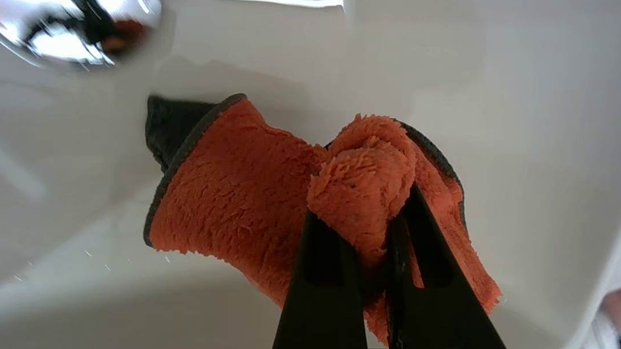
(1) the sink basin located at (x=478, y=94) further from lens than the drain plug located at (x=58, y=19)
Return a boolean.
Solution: True
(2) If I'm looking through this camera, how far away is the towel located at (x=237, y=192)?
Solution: 13.2 centimeters
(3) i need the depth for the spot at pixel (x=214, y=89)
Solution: 22.4 centimeters
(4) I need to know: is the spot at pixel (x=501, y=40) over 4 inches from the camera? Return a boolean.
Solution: True
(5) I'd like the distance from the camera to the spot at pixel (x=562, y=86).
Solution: 24.2 centimeters
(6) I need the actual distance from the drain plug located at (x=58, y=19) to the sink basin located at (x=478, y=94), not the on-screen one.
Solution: 25.1 centimeters
